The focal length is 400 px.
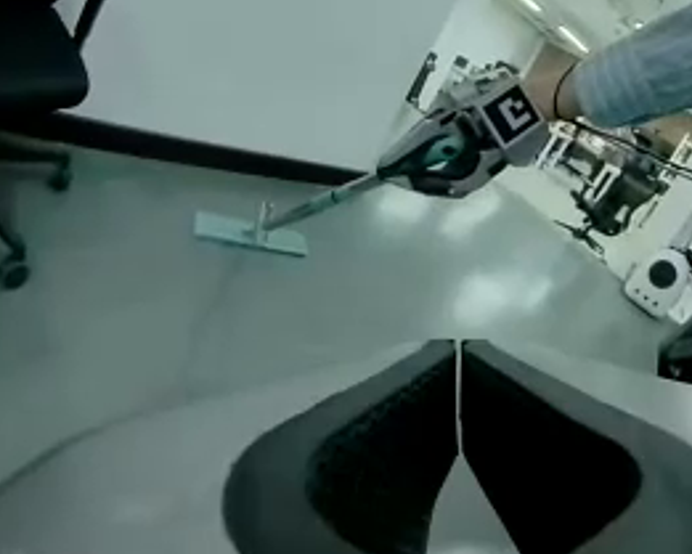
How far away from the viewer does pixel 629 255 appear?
2370 mm

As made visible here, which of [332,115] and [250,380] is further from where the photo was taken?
[332,115]

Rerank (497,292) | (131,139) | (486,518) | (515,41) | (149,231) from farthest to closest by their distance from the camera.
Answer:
(515,41)
(497,292)
(131,139)
(149,231)
(486,518)

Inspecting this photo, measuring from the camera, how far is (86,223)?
103.1cm

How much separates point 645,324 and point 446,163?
2463 mm

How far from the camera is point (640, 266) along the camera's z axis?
208.7 centimetres

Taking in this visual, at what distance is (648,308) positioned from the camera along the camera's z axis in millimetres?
2088

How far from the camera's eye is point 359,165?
1784 millimetres

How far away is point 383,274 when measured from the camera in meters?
1.49

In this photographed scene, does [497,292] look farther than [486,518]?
Yes

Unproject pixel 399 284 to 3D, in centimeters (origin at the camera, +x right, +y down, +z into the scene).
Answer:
(18.9, 3.2, 148.1)

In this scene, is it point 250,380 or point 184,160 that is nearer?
point 250,380

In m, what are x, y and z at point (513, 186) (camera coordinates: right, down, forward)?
(1.633, -0.840, 3.649)

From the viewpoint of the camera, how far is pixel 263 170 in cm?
158.6

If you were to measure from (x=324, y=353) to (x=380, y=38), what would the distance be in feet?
3.70

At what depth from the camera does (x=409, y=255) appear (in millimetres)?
1672

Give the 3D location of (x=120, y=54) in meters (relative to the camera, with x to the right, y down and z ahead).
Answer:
(-0.719, -0.610, 1.060)

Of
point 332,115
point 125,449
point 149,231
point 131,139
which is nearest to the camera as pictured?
point 125,449

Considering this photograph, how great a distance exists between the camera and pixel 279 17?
1.15 metres

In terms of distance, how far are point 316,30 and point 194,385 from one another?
1.13 meters

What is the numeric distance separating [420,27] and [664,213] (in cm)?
205.0

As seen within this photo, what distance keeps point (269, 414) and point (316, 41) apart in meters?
1.16

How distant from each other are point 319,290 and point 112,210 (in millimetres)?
635
